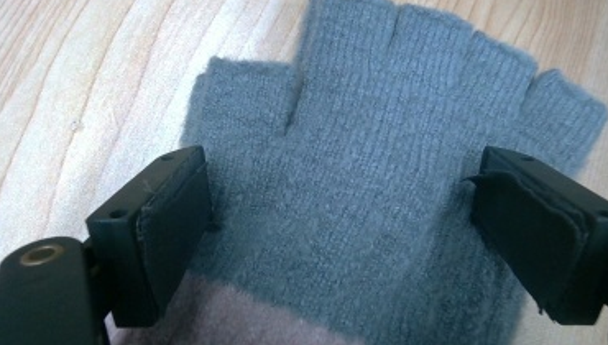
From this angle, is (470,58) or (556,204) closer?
(556,204)

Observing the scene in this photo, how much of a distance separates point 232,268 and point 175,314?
0.060ft

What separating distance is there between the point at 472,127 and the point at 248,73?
0.068 meters

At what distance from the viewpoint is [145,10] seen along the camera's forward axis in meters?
0.130

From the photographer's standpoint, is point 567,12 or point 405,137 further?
point 567,12

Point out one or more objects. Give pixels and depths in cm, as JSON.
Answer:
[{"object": "grey fingerless glove", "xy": [382, 193], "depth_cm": 9.3}]

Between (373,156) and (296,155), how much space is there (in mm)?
21

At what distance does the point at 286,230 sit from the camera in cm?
9.0

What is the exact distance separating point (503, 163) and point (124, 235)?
0.261ft

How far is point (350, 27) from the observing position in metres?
0.106

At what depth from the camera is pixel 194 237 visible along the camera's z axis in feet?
0.265

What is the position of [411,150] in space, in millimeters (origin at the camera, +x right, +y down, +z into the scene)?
(29, -6, 96)

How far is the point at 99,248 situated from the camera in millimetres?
58

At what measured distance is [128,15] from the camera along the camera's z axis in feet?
0.427

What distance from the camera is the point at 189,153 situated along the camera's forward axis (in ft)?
0.278

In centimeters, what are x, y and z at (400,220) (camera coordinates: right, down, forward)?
(2.5, 1.3, 9.1)

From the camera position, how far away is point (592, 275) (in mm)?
59

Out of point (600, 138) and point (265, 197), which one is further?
point (600, 138)
